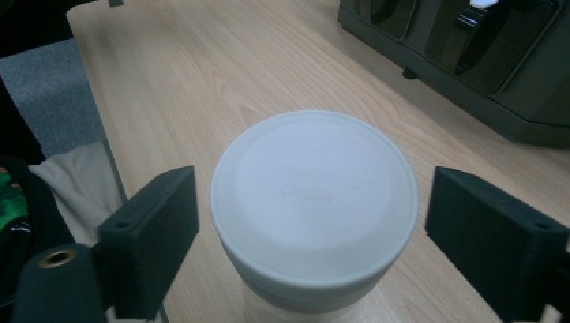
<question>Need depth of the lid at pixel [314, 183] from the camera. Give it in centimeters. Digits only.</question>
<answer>11.3</answer>
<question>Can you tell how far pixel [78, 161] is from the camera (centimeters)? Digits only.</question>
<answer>41.5</answer>
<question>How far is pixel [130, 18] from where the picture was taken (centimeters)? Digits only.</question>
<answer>48.3</answer>
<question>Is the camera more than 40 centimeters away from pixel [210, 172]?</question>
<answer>No</answer>
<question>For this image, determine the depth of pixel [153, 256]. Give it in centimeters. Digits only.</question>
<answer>6.9</answer>
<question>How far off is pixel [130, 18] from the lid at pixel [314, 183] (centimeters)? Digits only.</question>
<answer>51.5</answer>
